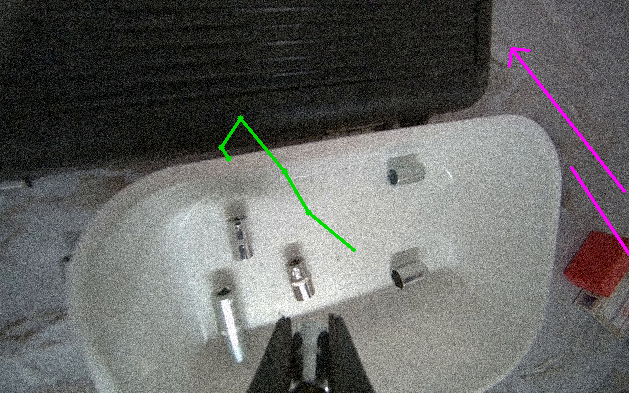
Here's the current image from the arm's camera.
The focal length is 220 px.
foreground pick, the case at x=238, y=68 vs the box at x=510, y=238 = The case
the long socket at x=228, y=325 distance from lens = 145 millimeters
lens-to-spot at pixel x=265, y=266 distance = 157 millimeters
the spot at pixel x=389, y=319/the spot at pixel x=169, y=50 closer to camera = The spot at pixel x=169, y=50
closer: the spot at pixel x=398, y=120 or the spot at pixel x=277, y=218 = The spot at pixel x=398, y=120
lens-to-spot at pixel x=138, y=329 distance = 104 millimeters
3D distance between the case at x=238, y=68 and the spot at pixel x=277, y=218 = 91 millimeters
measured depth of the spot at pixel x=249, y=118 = 85 millimeters
